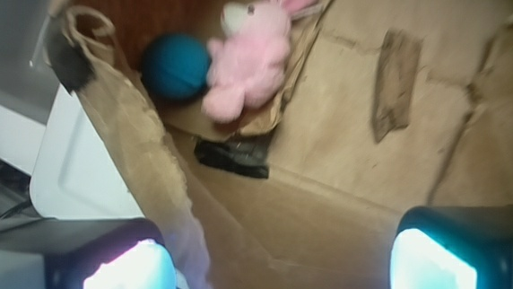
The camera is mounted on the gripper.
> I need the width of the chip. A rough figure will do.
21 millimetres.
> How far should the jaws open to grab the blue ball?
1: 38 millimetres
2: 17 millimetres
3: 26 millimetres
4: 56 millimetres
1
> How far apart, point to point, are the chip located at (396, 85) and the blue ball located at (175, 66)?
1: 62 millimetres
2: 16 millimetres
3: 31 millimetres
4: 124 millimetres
4
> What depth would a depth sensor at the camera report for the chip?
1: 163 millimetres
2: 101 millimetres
1
